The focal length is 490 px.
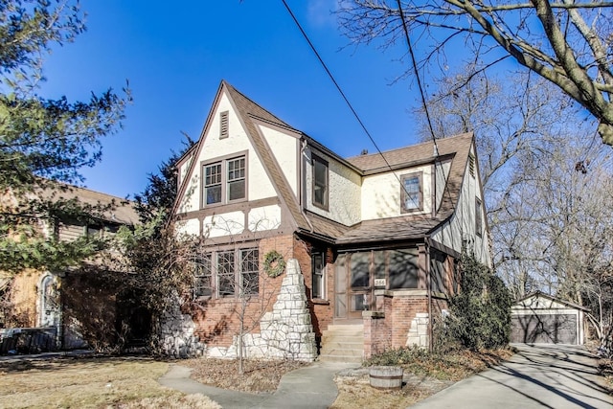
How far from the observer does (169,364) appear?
13.0 metres

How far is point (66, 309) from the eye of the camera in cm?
1619

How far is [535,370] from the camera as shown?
39.8 ft

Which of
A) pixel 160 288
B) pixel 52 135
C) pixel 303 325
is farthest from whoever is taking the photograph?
pixel 160 288

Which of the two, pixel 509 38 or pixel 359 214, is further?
pixel 359 214

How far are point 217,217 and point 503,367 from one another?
9.09 metres

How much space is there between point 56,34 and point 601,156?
1820 centimetres

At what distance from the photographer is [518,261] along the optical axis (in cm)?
2789

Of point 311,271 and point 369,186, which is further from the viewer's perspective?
point 369,186

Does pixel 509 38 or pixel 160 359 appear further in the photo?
pixel 160 359

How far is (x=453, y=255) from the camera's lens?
52.9 ft

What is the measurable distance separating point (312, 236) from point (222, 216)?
3.13 metres

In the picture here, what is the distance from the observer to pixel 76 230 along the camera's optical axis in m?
21.5

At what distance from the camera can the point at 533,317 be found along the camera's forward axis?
22422 millimetres

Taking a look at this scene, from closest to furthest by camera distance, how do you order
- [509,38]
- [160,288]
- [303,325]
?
[509,38]
[303,325]
[160,288]

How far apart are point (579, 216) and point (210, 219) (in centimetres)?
1625

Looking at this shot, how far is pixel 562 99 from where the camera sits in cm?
766

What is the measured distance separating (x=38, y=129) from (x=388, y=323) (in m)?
9.45

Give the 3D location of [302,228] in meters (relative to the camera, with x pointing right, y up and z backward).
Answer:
(-0.12, -0.66, -13.48)

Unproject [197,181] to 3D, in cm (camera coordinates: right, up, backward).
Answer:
(-355, 75, -1602)

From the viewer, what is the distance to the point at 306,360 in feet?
41.2

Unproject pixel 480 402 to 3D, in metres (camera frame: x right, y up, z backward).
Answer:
(2.88, -3.29, -8.12)

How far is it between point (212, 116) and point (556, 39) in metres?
12.4
